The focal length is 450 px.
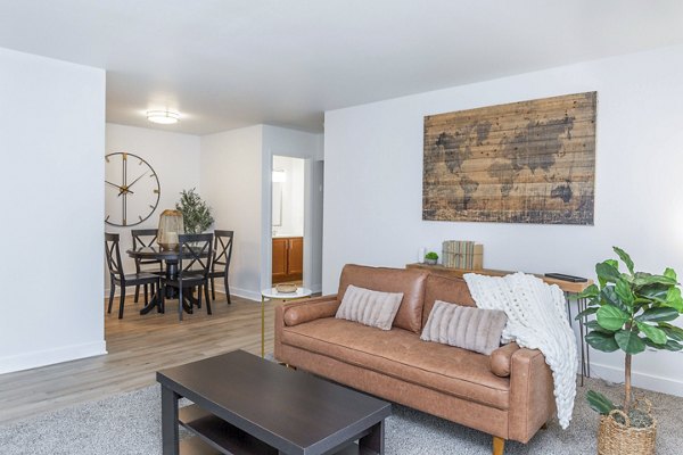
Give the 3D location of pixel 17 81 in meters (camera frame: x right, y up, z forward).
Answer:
(-2.52, 1.14, 3.52)

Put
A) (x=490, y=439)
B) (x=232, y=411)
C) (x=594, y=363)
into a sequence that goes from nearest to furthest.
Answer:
(x=232, y=411), (x=490, y=439), (x=594, y=363)

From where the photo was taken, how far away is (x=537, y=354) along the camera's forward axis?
7.34 ft

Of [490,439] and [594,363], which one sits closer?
[490,439]

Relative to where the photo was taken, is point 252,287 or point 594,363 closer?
point 594,363

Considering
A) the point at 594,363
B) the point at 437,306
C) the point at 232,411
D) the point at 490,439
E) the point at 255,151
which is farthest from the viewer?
the point at 255,151

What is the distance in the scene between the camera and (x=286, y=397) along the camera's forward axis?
208 cm

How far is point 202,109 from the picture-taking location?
5430mm

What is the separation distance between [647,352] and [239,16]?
3696 mm

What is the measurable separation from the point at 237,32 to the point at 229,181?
396cm

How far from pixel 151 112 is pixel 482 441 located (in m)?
4.87

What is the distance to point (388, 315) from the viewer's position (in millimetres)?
3164

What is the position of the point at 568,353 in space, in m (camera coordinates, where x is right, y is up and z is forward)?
(1.24, -0.69, 2.47)

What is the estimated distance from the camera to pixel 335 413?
75.7 inches

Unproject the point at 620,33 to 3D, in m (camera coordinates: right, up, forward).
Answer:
(1.88, 1.30, 3.04)

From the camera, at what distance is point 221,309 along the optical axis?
5.80m

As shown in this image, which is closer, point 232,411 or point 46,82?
point 232,411

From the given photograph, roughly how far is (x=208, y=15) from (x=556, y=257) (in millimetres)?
3190

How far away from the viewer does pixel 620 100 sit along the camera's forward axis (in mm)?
3463

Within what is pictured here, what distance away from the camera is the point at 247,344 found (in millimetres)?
4297

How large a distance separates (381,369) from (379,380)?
8cm

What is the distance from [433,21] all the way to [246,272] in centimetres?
471

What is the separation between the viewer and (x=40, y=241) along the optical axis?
365 centimetres
